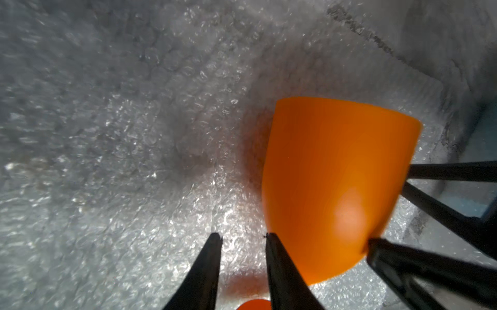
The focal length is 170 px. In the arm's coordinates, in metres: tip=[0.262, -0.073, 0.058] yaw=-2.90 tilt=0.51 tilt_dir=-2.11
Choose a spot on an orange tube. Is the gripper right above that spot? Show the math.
Orange tube: at (340, 146)
Going straight down, the gripper lands at: (222, 206)
Gap right in the picture ~ 0.045 m
Gap up in the picture ~ 0.052 m
Picture right, in the arm's axes = (cos(yaw), sin(yaw)) = (cos(-2.90), sin(-2.90)) = (-0.971, -0.239)
Picture up, in the arm's axes = (-sin(yaw), cos(yaw)) = (0.239, -0.971)
Move = gap right * picture right + gap up * picture up = 0.045 * (-0.971, -0.239) + 0.052 * (0.239, -0.971) = (-0.031, -0.061) m
New position = tip + move = (0.262, -0.073) + (-0.031, -0.061) = (0.231, -0.134) m
Distance to move = sqrt((-0.031)**2 + (-0.061)**2) = 0.068 m
Lined up (within 0.02 m)? 0.068 >= 0.02, so no
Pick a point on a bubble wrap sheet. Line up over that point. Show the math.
Bubble wrap sheet: at (142, 88)
Going straight down, the gripper lands at: (222, 206)
Gap right in the picture ~ -0.052 m
Gap up in the picture ~ 0.085 m
Picture right, in the arm's axes = (cos(yaw), sin(yaw)) = (cos(-2.90), sin(-2.90)) = (-0.971, -0.239)
Picture up, in the arm's axes = (-sin(yaw), cos(yaw)) = (0.239, -0.971)
Move = gap right * picture right + gap up * picture up = -0.052 * (-0.971, -0.239) + 0.085 * (0.239, -0.971) = (0.071, -0.070) m
New position = tip + move = (0.262, -0.073) + (0.071, -0.070) = (0.333, -0.143) m
Distance to move = sqrt(0.071**2 + (-0.070)**2) = 0.100 m
Lined up before moving (within 0.02 m)? 0.100 >= 0.02, so no
